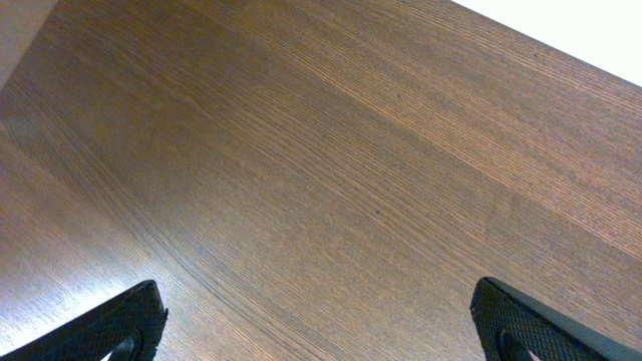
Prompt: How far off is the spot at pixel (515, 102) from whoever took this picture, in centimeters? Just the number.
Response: 33.5

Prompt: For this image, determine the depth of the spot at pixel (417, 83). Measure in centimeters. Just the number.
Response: 35.4

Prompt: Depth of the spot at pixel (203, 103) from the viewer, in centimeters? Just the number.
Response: 39.4

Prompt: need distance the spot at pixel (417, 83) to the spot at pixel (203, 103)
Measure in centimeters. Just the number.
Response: 25.2

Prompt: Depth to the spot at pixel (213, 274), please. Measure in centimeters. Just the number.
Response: 36.6

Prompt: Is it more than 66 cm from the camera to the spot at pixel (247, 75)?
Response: no

